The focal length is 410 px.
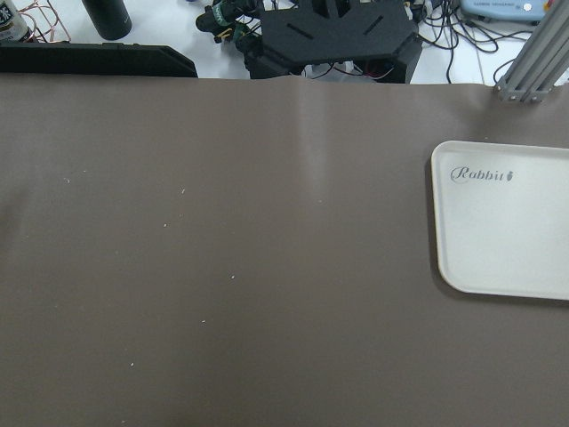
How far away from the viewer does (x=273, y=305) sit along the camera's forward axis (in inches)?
20.09

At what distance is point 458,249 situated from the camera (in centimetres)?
53.7

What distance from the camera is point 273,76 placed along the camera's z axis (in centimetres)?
66.3

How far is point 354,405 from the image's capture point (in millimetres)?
464

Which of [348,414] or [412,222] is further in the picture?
[412,222]

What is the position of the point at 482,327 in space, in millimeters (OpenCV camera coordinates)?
(238, 135, 498)

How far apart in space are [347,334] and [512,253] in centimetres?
24.1

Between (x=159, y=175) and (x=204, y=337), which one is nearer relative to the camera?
(x=204, y=337)

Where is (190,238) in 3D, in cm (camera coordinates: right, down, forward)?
(-12.4, 3.0, 54.6)

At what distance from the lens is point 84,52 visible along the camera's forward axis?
62.1 cm

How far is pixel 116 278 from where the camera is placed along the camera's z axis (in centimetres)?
52.5

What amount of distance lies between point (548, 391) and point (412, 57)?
0.508 m

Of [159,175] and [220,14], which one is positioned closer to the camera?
[159,175]

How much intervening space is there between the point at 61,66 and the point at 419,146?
1.845ft

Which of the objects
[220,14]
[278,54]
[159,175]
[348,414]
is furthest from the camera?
[220,14]

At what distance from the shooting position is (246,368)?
48.1 cm

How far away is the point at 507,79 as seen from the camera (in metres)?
0.608

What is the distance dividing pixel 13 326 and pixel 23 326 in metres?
0.012

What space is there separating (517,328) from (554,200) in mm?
191

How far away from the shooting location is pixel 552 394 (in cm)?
46.7

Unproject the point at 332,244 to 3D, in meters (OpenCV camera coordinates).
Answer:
(0.062, 0.037, 0.542)

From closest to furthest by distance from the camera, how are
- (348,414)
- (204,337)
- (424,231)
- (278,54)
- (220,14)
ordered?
(348,414), (204,337), (424,231), (278,54), (220,14)

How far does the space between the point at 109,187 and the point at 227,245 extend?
0.624ft
